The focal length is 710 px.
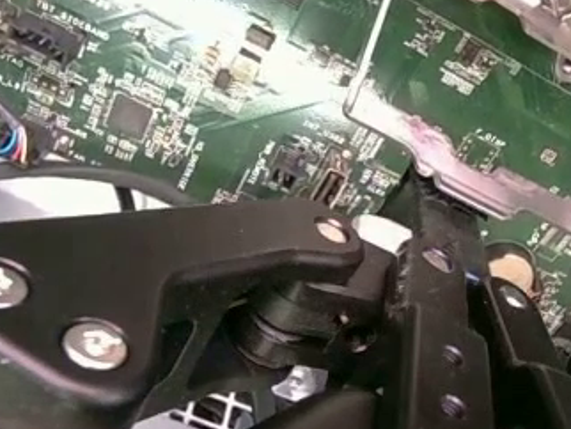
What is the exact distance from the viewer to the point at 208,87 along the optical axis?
0.662ft

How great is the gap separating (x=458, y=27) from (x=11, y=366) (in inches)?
5.92

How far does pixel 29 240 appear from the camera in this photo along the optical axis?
0.269 ft

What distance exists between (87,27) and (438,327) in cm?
14.1

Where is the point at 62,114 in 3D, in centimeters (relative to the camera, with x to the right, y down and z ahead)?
(-6.2, -2.8, 21.1)

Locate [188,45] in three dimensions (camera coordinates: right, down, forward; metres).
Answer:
(-0.025, -0.045, 0.196)

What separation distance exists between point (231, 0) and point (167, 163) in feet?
0.174

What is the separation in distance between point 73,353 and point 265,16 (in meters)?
0.137

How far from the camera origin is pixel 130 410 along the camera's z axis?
0.230 ft

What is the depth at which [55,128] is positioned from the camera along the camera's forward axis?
0.702 feet

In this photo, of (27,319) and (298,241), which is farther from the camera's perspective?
(298,241)

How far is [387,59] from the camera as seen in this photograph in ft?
0.625

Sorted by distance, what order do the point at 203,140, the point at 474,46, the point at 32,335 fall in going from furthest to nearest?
the point at 203,140, the point at 474,46, the point at 32,335

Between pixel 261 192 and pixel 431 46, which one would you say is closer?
pixel 431 46

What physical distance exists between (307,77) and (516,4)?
5.8 centimetres

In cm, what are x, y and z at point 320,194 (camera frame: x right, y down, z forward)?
(1.1, -0.6, 20.8)

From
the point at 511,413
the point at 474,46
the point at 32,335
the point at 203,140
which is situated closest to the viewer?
the point at 32,335

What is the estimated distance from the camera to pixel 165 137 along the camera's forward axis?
8.32 inches

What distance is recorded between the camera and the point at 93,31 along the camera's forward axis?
7.78 inches

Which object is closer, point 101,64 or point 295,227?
point 295,227

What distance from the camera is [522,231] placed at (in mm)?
213

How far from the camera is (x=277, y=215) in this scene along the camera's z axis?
11.3 centimetres

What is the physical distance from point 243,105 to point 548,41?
0.085 metres
